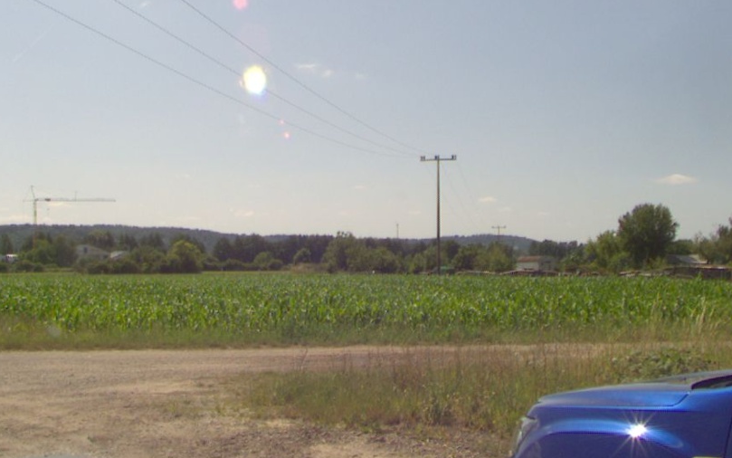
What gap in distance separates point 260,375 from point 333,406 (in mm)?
3938

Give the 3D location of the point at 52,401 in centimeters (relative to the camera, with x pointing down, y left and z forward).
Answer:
(190, 360, 995)

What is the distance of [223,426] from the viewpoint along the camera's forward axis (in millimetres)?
8774

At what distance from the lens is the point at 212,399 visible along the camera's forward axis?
10.3m

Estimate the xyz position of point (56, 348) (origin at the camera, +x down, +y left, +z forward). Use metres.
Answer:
(2.05, 5.55, 15.57)

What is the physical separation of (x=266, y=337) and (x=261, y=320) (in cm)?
124

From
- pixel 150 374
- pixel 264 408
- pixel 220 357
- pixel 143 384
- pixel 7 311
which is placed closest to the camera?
pixel 264 408

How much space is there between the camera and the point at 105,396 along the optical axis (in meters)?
10.4

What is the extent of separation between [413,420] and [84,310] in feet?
45.4

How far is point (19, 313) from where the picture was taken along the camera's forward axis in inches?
816

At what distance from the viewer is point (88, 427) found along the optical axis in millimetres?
8578

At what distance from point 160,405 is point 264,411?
1.28 m

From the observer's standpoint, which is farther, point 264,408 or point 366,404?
point 264,408

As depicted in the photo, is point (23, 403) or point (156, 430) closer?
point (156, 430)

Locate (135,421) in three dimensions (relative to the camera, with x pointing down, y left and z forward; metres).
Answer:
(1.89, 2.36, 8.87)

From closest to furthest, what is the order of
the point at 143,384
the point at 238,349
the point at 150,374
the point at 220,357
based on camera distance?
1. the point at 143,384
2. the point at 150,374
3. the point at 220,357
4. the point at 238,349

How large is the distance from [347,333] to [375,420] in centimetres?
885

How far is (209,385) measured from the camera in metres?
11.7

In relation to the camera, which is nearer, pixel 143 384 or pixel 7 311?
pixel 143 384

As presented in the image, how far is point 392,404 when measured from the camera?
8673mm

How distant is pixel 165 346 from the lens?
15.8 metres

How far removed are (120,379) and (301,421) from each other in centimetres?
413

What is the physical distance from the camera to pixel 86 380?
39.2 ft
